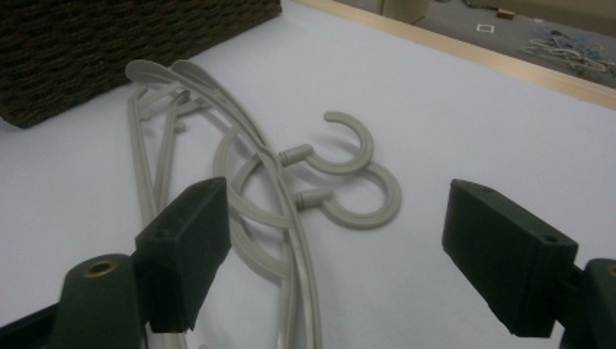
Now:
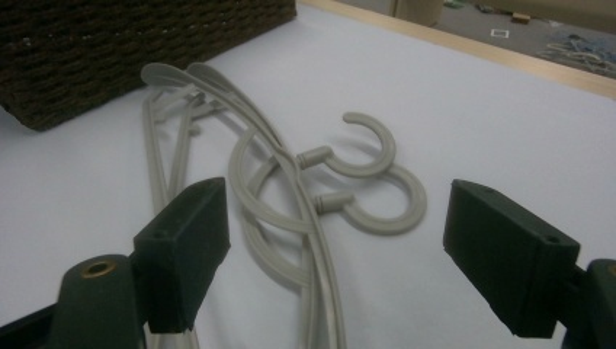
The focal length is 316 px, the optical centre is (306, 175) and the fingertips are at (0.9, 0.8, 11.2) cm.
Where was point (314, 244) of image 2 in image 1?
[294, 238]
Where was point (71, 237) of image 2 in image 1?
[61, 236]
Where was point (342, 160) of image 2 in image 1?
[322, 158]
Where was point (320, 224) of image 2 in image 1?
[299, 220]
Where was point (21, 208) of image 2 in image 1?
[8, 207]
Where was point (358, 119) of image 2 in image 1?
[338, 118]
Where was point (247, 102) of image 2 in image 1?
[231, 100]
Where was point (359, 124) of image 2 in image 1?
[339, 123]
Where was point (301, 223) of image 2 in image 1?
[282, 218]
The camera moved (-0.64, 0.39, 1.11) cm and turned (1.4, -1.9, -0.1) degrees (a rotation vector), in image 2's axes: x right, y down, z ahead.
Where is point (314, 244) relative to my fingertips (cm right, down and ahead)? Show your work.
In image 1: (294, 238)
Lens distortion: small
With the camera's turn undone = (294, 238) rotated by (-1.4, 1.9, 0.1) degrees = (304, 246)
Shift in x = 304 - 314 = -10 px
Pixels from centre = 304 - 306 = -2 px
Depth = (focal length * move right - pixels from centre * move ahead) / shift = (316 * (-0.64) - (-2) * 1.11) / (-10) = (-202.24 - (-2.22)) / (-10) = -200.02 / (-10) = 20.0 cm
Right of the camera = (x - centre x) * depth / focal length = (314 - 306) * 20.0 / 316 = 0.5 cm
Down from the camera = (y - centre y) * depth / focal length = (244 - 175) * 20.0 / 316 = 4.4 cm
From the fingertips = (right, down, depth) - fingertips = (0.5, 4.4, 20.0) - (0.9, 0.8, 11.2) = (-0.4, 3.6, 8.8) cm
Would the fingertips close on that exact spot? no
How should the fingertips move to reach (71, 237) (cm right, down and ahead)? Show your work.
In image 1: (61, 236)
Lens distortion: small
With the camera's turn undone = (61, 236) rotated by (-1.4, 1.9, 0.1) degrees = (76, 242)
Shift in x = 76 - 71 = 5 px, too small to triangulate
Depth ~ 22.3 cm
Right of the camera = (x - centre x) * depth / focal length = (71 - 306) * 22.3 / 316 = -16.6 cm
Down from the camera = (y - centre y) * depth / focal length = (237 - 175) * 22.3 / 316 = 4.4 cm
From the fingertips = (right, down, depth) - fingertips = (-16.6, 4.4, 22.3) - (0.9, 0.8, 11.2) = (-17.5, 3.6, 11.1) cm
Would the fingertips close on that exact spot? no
